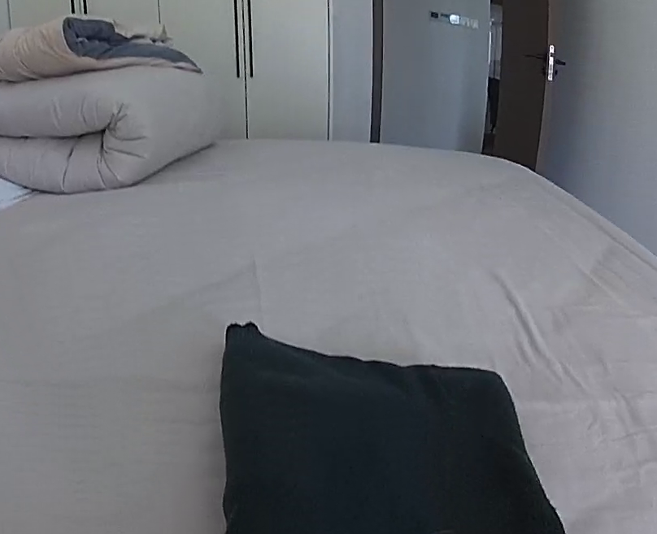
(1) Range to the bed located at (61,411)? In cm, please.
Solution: Depth: 38.6 cm.
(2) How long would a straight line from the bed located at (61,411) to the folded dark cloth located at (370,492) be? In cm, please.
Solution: I'd say 28.5 cm.
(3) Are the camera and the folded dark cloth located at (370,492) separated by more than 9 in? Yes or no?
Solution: yes
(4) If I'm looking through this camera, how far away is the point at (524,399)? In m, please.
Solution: Looks like 0.474 m.
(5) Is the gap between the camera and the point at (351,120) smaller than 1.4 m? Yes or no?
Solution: no
